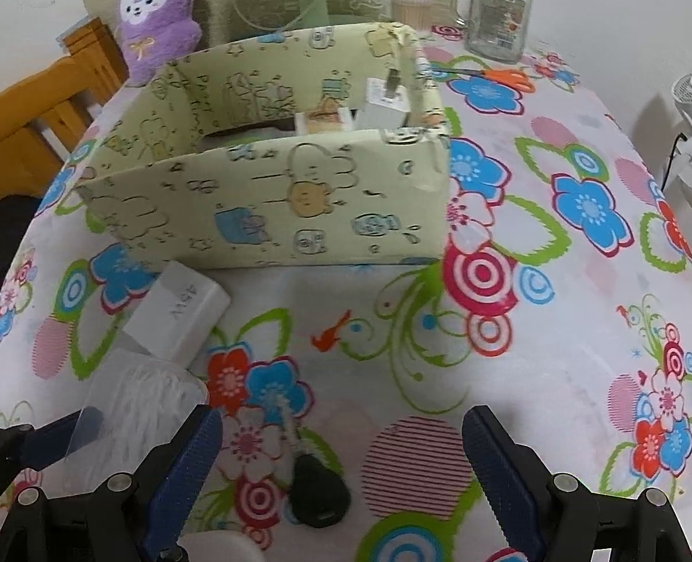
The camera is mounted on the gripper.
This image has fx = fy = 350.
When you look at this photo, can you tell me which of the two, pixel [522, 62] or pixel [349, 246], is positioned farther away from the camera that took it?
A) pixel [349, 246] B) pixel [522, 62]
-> B)
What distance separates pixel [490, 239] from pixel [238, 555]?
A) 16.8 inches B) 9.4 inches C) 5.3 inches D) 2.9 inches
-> B)
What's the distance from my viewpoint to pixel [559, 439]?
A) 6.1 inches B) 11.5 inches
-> A)
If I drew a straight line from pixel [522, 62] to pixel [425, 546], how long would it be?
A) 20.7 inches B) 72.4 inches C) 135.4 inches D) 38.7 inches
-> A)
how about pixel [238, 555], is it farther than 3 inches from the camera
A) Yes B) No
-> A)
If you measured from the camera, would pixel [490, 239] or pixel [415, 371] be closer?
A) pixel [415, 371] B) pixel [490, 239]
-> A)
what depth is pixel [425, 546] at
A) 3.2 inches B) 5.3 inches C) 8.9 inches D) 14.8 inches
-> B)
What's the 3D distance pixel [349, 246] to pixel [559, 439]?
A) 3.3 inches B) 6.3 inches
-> B)
